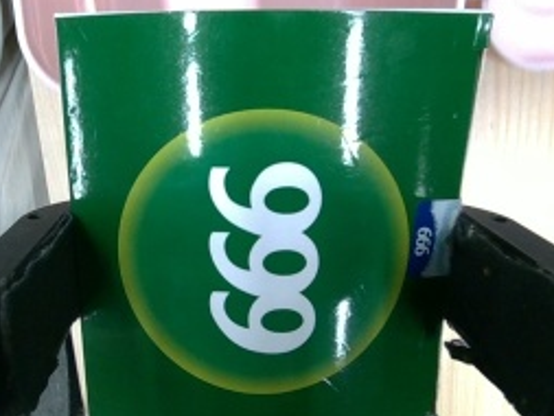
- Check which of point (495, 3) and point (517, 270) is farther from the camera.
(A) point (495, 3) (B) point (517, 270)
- A
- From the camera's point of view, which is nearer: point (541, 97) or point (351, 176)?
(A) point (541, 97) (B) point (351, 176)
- B
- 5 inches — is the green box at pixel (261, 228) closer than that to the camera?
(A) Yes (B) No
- A
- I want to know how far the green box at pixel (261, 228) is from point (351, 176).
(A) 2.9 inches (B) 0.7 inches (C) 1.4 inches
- B
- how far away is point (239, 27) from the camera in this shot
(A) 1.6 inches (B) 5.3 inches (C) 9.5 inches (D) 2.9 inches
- D
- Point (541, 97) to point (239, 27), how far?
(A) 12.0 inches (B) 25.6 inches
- A
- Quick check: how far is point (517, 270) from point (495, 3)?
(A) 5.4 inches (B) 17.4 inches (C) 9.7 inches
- A
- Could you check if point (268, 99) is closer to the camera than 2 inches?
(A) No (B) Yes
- A
